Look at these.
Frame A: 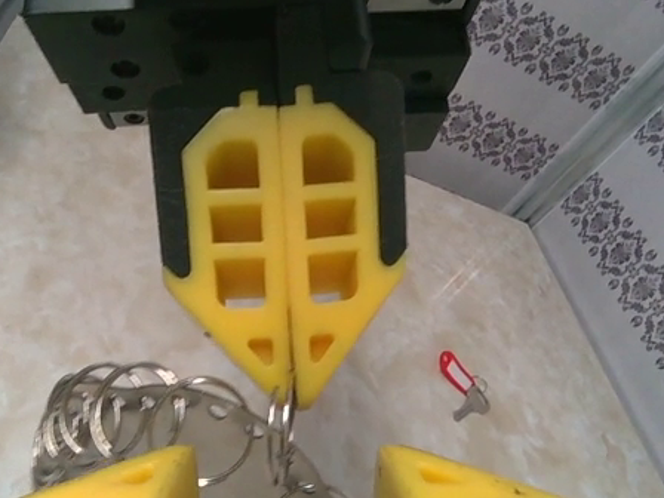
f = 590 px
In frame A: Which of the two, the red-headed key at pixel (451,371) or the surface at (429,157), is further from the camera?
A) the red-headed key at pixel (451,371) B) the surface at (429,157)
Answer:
B)
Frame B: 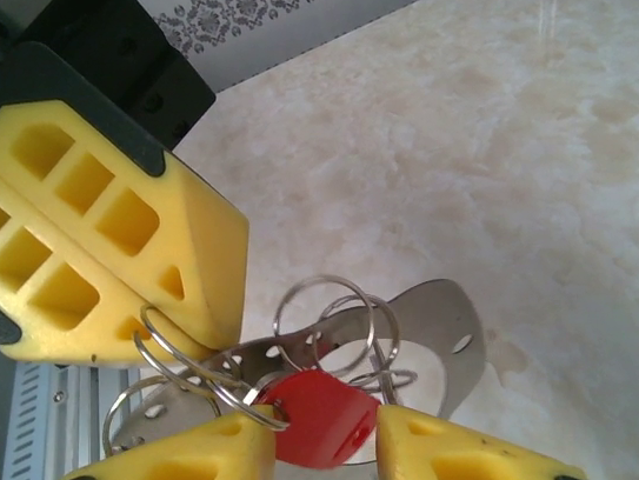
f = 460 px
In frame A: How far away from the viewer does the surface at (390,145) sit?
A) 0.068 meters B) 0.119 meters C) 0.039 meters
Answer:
B)
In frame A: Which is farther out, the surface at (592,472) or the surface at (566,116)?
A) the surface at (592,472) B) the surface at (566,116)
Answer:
B)
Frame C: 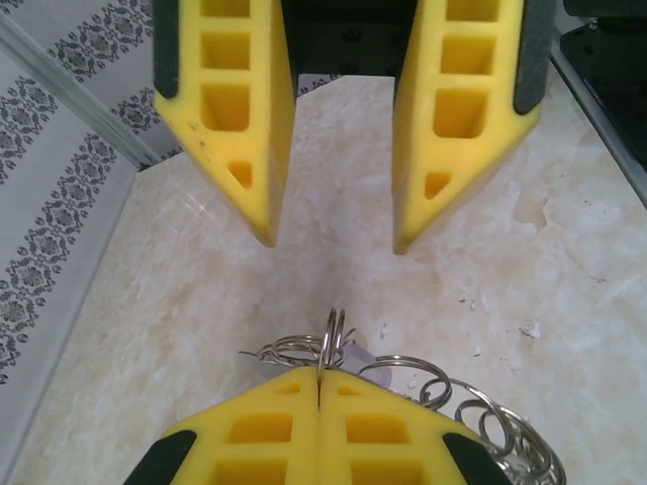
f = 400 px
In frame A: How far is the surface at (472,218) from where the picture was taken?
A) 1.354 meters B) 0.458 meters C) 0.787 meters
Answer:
C)
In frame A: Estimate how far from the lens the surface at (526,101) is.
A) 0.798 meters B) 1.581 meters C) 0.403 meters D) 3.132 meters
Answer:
A)
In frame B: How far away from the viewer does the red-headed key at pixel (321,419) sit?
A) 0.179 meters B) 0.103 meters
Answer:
B)
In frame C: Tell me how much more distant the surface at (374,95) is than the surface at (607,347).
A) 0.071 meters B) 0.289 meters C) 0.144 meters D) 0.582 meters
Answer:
B)
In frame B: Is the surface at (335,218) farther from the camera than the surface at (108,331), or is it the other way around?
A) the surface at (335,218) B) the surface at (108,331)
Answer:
A)
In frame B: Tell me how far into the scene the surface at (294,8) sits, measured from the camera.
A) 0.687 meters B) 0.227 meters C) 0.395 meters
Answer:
A)
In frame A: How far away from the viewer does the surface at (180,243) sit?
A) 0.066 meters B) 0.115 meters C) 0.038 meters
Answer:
B)
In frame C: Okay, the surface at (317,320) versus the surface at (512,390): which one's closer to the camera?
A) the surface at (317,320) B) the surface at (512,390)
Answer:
B)
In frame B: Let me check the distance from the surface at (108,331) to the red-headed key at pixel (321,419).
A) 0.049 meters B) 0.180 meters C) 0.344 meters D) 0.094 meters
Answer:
A)
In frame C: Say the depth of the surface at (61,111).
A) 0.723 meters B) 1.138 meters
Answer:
A)
